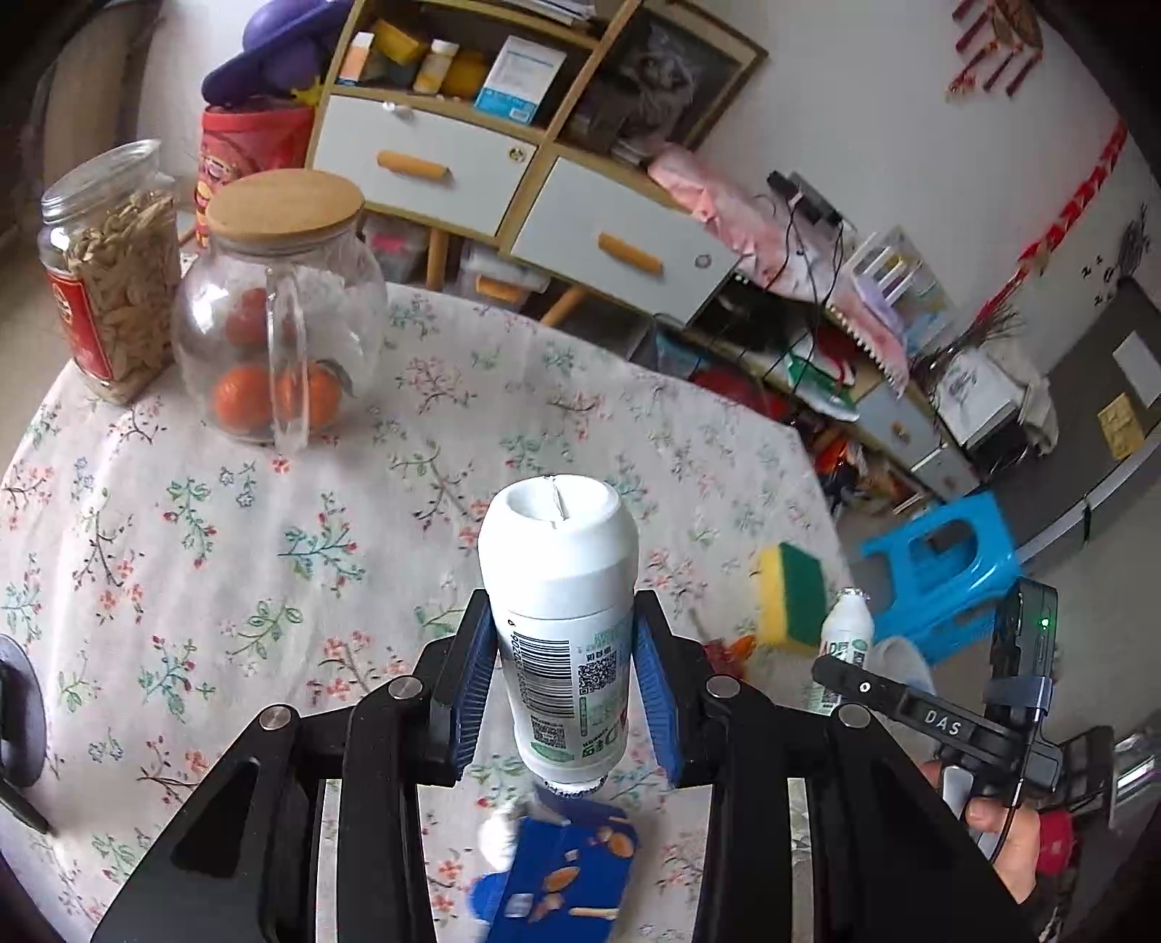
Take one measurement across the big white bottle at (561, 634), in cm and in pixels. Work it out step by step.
Actual size ≈ 3.1 cm
Endpoints: (498, 634), (632, 634)
Size in pixels = 632 − 498 = 134 px
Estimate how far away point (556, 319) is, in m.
0.948
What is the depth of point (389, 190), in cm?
63.3
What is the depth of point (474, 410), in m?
0.326
